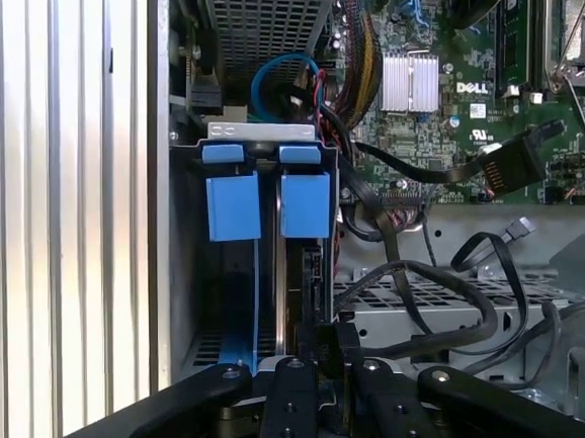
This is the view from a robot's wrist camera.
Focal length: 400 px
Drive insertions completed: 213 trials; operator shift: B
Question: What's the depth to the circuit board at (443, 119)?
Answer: 31.1 cm

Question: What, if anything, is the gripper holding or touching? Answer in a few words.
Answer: Nothing clearly visible in its grip

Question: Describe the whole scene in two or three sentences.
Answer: The camera looks down into an opened computer case, with a green circuit board at the upper right and a dark bay holding bright blue plastic parts in the middle. Black cables and connectors lie loosely across the right side, and a ribbed, pale metallic surface fills the left. Black gripper parts reach in from the bottom edge.

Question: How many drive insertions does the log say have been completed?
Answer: The log says 213 trials have been completed.

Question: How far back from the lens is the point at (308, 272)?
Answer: 17.3 cm

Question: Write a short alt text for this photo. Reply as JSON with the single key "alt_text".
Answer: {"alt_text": "View from above into an open Dell computer case, with bright blue plastic parts, loose black cables and a green circuit board, and a black gripper at the bottom edge."}

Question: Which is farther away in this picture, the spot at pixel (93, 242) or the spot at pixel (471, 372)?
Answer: The spot at pixel (93, 242)

